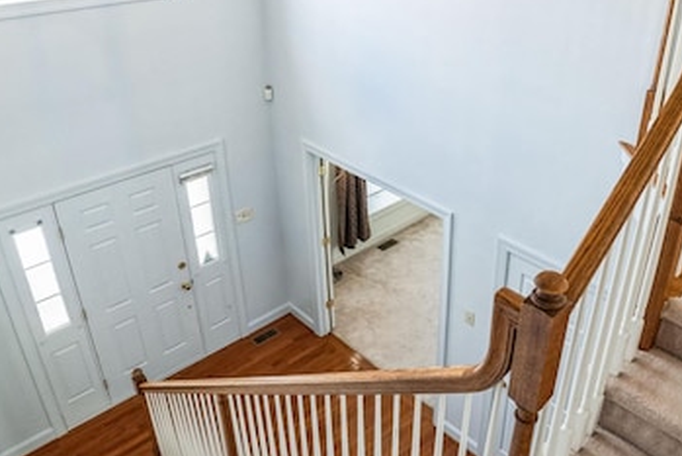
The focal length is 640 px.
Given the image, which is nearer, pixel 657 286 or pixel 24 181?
pixel 657 286

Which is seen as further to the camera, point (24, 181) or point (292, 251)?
point (292, 251)

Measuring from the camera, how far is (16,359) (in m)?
5.41

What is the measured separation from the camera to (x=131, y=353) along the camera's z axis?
6.04 metres

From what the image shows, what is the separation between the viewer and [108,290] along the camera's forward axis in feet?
18.7

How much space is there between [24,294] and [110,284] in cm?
63

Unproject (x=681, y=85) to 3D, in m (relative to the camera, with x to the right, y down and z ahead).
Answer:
(0.92, -0.38, 1.59)

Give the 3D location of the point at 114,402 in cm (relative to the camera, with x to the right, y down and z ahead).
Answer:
(-190, 147, 608)

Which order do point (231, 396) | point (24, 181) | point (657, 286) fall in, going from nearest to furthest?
point (657, 286), point (231, 396), point (24, 181)

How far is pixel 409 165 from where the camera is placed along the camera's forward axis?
471cm

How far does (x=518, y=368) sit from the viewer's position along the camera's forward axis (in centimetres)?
139

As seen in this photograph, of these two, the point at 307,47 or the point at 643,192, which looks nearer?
the point at 643,192

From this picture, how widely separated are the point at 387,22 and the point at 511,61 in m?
1.11

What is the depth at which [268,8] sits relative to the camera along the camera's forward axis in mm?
5465

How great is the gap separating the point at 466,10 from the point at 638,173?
2642mm

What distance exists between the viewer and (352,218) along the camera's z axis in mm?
7426

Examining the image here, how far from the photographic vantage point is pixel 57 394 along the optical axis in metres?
5.70

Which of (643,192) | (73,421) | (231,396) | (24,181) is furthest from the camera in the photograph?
(73,421)

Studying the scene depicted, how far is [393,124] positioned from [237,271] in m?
2.47

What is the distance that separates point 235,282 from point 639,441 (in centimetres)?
491

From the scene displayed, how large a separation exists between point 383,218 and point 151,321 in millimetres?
3043

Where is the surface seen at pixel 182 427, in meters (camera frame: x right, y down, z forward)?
(-0.90, 1.16, 4.10)

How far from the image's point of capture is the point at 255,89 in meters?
5.79
